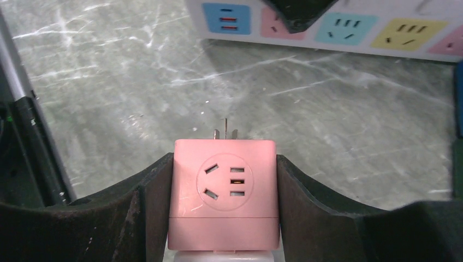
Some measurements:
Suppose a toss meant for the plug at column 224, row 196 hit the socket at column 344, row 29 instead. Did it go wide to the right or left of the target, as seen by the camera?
right
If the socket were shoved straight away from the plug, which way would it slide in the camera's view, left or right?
right
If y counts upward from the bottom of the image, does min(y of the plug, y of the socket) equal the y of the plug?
yes
